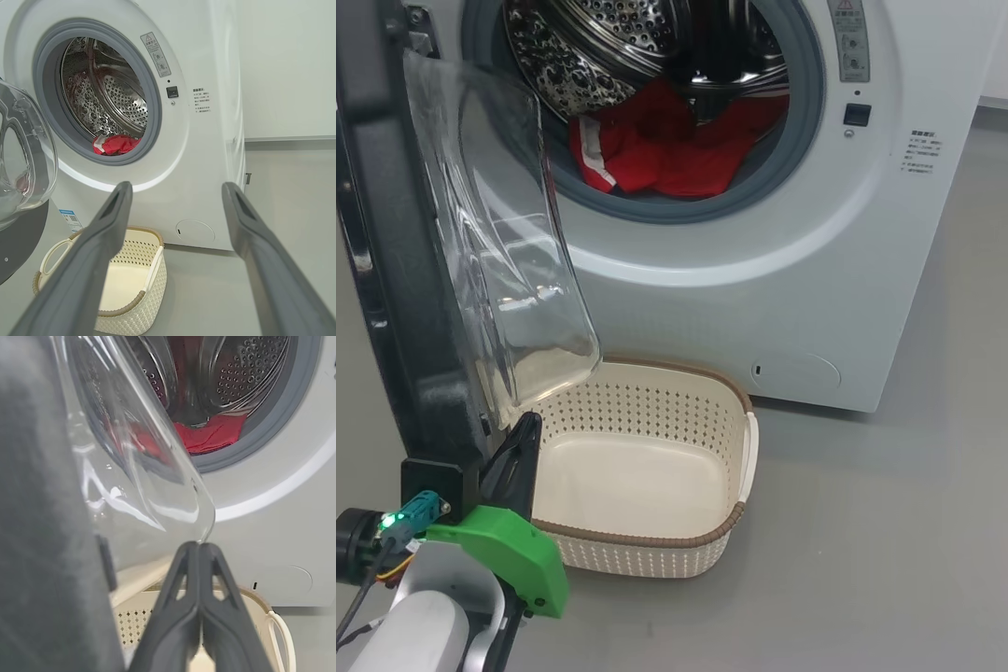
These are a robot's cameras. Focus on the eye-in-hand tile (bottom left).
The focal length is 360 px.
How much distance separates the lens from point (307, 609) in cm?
65.5

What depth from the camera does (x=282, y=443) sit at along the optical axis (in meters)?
0.456

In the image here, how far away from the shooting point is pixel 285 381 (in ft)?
1.350

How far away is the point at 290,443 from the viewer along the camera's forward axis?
455 millimetres

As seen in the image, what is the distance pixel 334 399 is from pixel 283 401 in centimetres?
6.1

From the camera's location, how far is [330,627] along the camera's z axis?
0.624m

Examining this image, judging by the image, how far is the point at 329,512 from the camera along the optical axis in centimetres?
49.7

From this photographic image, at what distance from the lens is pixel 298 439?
1.477 ft

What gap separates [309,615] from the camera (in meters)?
0.645

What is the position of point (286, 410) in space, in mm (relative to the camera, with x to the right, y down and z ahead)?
(145, -112, 430)

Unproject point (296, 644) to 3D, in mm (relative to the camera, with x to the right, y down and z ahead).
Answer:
(214, 235, 600)

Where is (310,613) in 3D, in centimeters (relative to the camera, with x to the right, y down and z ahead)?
(25.7, 20.0, 65.1)

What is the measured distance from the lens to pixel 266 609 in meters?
0.487
